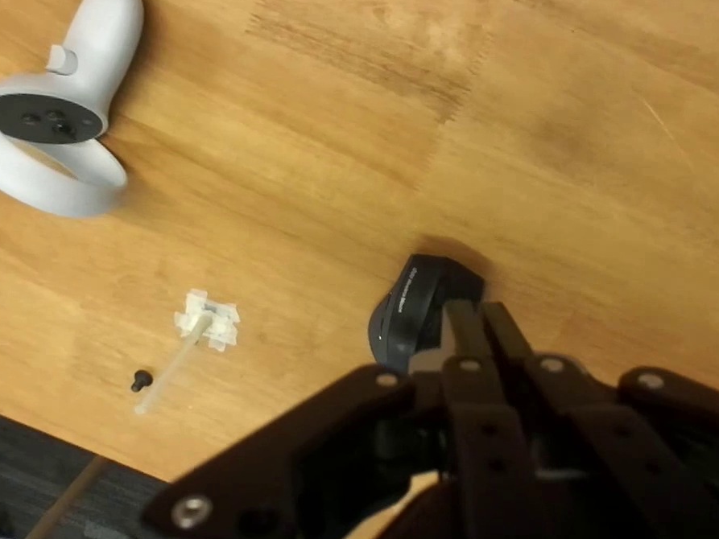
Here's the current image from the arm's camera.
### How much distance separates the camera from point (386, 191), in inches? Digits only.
15.1

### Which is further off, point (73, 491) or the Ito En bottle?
not in view

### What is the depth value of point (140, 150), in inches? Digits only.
15.5

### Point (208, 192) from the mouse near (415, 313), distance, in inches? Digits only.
6.3

